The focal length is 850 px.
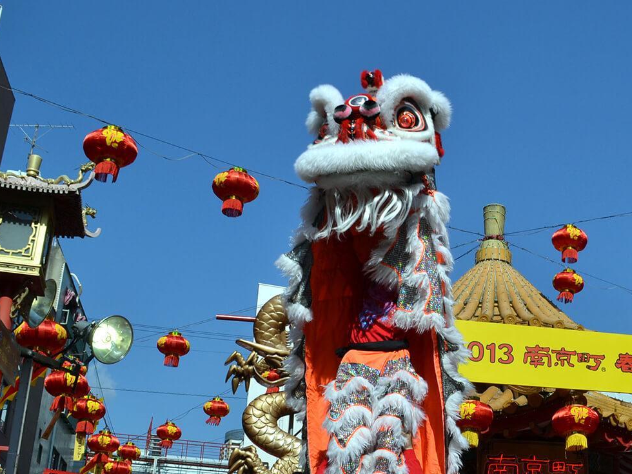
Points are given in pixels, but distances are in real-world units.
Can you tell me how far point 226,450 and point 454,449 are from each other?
97.1 ft

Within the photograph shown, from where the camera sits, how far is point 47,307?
12954 millimetres

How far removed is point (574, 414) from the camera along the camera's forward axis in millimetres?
10323

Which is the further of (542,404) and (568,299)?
(568,299)

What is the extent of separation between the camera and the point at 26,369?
1623 cm

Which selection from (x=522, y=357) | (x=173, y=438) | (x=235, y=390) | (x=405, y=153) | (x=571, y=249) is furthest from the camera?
(x=173, y=438)

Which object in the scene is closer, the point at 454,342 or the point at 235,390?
the point at 454,342

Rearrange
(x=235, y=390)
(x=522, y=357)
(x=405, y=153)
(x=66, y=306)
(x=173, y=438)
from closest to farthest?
(x=405, y=153) → (x=235, y=390) → (x=522, y=357) → (x=173, y=438) → (x=66, y=306)

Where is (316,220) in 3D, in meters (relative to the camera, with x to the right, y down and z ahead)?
(0.00, -0.11, 5.59)

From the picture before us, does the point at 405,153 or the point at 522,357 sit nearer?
the point at 405,153

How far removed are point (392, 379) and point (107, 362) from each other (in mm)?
11588

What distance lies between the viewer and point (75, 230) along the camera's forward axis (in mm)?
10301

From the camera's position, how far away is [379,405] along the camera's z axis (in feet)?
16.4

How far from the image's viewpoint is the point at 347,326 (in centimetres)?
561

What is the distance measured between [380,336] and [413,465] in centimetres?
81

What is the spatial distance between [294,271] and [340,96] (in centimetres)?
124

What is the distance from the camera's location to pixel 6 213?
9456 millimetres

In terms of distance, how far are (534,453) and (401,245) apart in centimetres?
705

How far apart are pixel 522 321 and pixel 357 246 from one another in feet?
21.6

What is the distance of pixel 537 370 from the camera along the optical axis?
10388 mm

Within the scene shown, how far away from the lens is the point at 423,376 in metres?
5.36

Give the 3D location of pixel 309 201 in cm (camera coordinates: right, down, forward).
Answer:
(-4, -23, 562)

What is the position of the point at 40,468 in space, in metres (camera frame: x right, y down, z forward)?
(-11.18, 9.41, 34.34)
